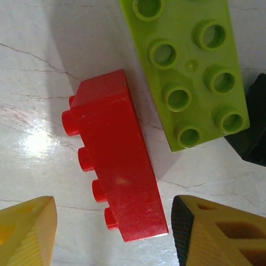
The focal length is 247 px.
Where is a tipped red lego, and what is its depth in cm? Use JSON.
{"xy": [117, 172], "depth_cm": 9.0}
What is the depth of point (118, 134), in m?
0.083
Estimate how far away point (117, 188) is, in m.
0.093
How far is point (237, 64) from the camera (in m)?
0.084
